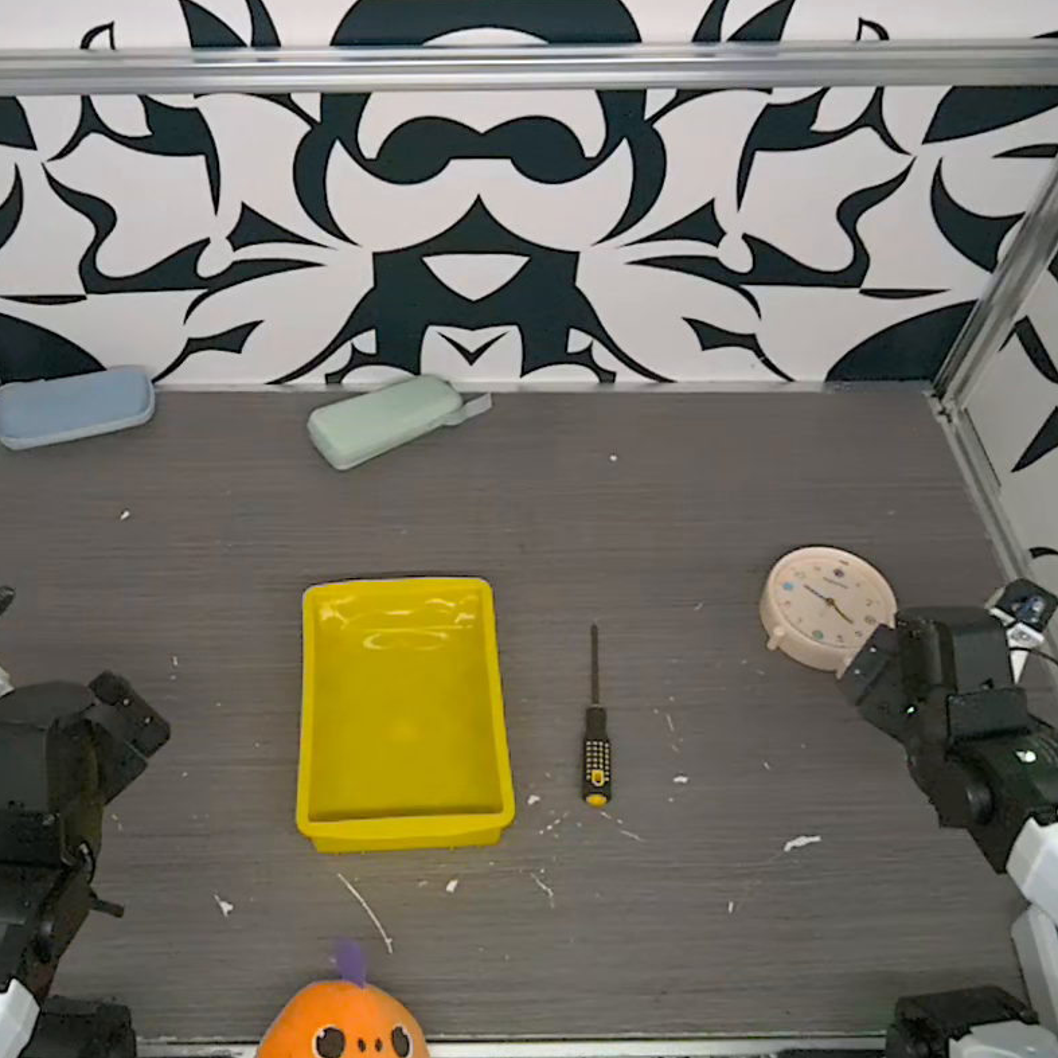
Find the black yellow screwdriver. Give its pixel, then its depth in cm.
(596, 750), 91.3 cm
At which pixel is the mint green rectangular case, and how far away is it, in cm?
(348, 434), 116.4 cm
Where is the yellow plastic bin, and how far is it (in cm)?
(402, 745), 93.8 cm
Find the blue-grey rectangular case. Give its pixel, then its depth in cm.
(47, 410), 119.0 cm
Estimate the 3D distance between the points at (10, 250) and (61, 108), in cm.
19.8
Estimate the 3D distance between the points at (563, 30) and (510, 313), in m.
0.332
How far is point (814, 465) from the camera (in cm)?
119.1
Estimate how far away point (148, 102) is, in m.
0.996
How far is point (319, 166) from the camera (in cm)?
106.2
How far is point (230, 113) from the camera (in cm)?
100.7
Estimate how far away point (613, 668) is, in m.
0.994
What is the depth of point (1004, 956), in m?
0.831
